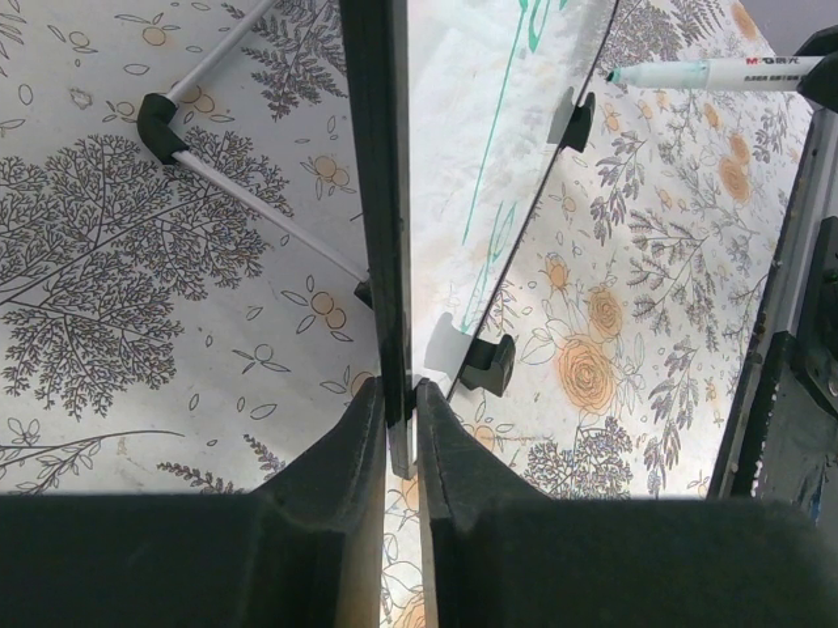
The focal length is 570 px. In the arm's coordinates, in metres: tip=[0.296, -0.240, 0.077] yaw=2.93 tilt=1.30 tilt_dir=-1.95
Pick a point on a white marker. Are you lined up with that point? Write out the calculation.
White marker: pixel (758, 72)
Where the gripper would land, going straight down: (310, 431)
Error right in the image ≈ 0.090 m
Error up in the image ≈ 0.100 m
Image right, in the arm's axes = (cos(yaw), sin(yaw)) = (cos(2.93), sin(2.93)) = (-0.978, 0.210)
Image up, in the arm's axes = (-sin(yaw), cos(yaw)) = (-0.210, -0.978)
Move = error right × image right + error up × image up = 0.090 × (-0.978, 0.210) + 0.100 × (-0.210, -0.978) = (-0.109, -0.079) m
Goal = tip + move = (0.296, -0.240) + (-0.109, -0.079) = (0.187, -0.319) m
Length of the move = √((-0.109)² + (-0.079)²) = 0.135 m
Lined up (within 0.02 m)? 0.135 ≥ 0.02, so no
